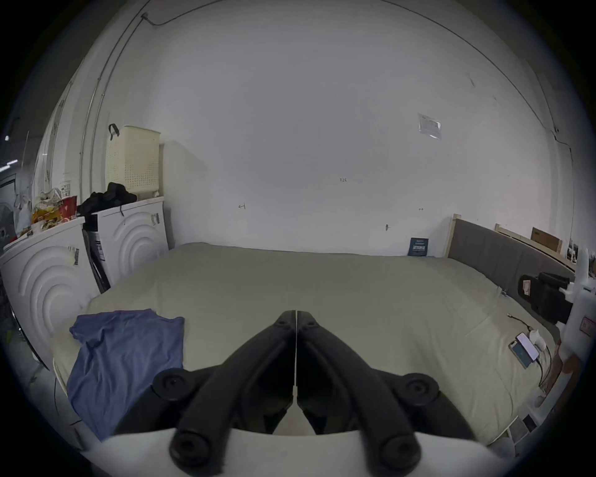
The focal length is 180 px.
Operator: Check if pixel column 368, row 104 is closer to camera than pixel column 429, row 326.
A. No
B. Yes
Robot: A. No
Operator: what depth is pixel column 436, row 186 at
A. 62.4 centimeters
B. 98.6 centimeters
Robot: B. 98.6 centimeters
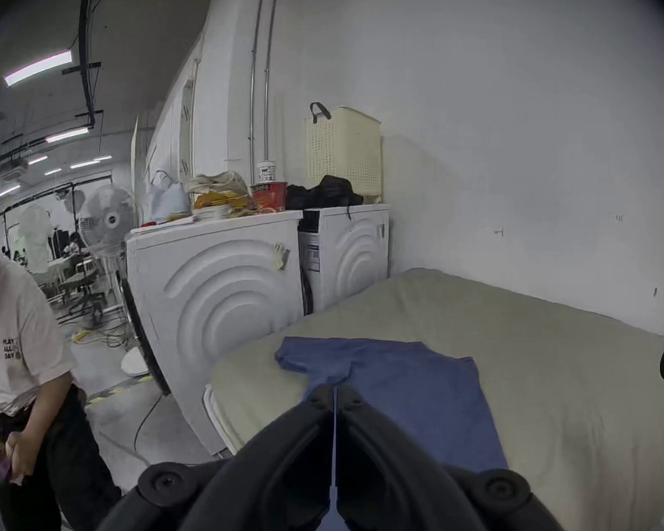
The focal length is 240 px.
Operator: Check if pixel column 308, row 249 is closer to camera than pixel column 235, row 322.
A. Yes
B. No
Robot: B. No
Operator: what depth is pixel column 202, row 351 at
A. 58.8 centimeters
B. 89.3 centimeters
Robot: A. 58.8 centimeters
